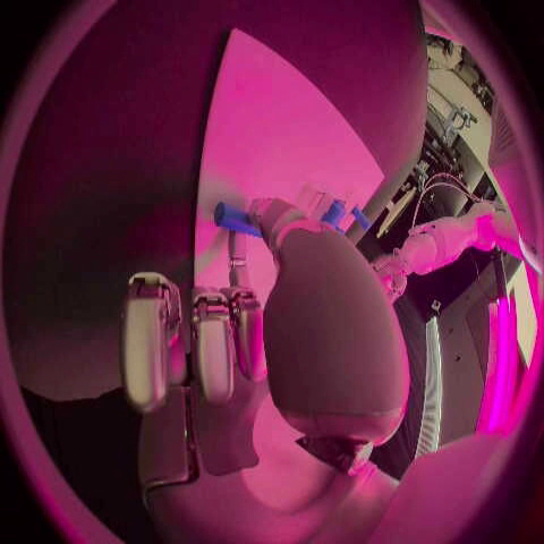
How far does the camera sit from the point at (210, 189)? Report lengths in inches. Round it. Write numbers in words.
four inches
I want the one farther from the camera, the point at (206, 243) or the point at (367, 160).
the point at (367, 160)
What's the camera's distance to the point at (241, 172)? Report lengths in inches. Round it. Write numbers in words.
four inches
